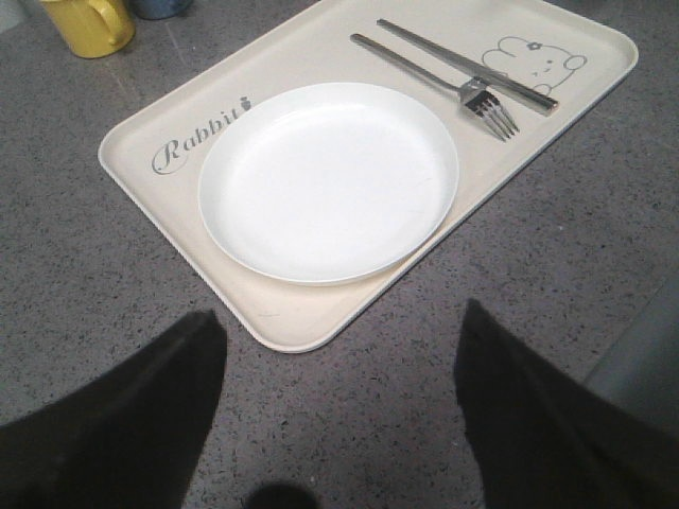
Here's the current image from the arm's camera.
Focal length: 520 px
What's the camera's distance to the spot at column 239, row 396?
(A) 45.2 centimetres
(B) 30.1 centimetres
B
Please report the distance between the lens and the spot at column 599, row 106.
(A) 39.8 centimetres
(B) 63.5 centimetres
A
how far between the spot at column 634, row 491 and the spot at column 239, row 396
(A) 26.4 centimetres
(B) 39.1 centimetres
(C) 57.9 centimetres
A
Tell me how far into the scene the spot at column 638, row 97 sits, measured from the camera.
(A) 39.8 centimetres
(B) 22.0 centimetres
A
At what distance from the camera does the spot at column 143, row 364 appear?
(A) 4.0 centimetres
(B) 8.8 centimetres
B
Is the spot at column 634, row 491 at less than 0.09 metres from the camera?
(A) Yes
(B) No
A
